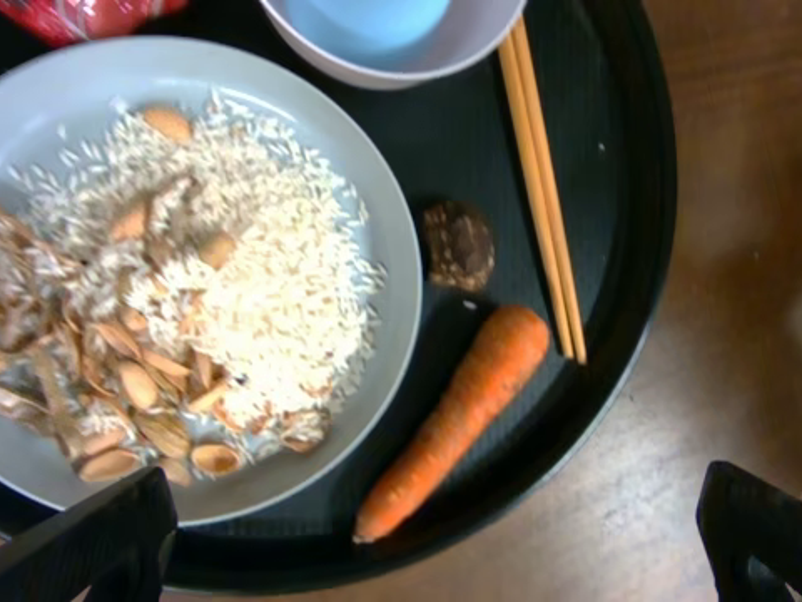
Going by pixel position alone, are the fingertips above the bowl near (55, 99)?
No.
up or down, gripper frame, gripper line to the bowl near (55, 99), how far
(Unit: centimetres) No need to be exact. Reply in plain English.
It's 5 centimeters up.
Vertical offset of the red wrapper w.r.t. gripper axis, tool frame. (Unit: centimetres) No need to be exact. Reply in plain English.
I'd say 8 centimeters up.
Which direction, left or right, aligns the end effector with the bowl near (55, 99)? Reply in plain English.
Left, I think.
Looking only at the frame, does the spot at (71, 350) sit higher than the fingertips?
Yes.
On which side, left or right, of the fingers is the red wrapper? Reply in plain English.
Pretty sure it's left.
